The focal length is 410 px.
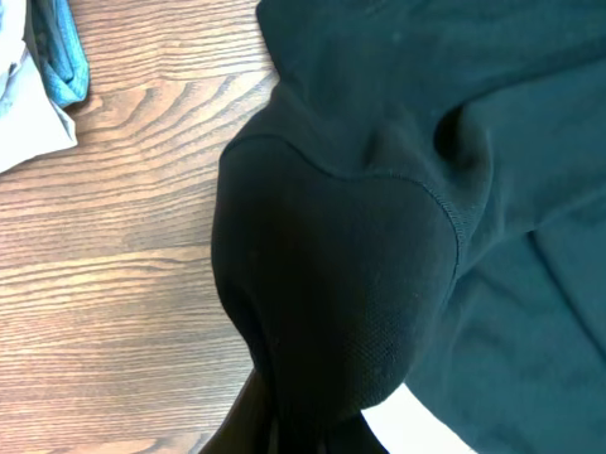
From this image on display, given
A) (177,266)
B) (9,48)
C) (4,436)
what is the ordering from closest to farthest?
1. (9,48)
2. (177,266)
3. (4,436)

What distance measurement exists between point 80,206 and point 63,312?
0.089 meters

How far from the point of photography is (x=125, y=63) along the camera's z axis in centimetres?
30.2

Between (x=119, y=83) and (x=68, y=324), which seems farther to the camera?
(x=68, y=324)

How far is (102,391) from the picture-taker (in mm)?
342

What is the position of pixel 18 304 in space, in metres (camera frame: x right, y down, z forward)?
(-0.232, 0.063, 0.332)

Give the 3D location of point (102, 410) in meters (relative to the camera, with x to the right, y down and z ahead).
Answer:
(-0.170, 0.156, 0.344)

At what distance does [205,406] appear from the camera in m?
0.342

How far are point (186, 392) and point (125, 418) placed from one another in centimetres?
5.8

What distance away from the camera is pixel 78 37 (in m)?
0.299

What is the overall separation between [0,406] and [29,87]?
0.899 feet

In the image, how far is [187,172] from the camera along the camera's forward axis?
1.027ft

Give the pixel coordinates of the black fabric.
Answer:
(404, 189)

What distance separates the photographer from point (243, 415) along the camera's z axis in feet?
0.211

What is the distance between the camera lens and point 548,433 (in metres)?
0.294

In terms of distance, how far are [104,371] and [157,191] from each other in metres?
0.159

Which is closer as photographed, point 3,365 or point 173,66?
point 173,66

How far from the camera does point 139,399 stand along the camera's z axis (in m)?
0.342
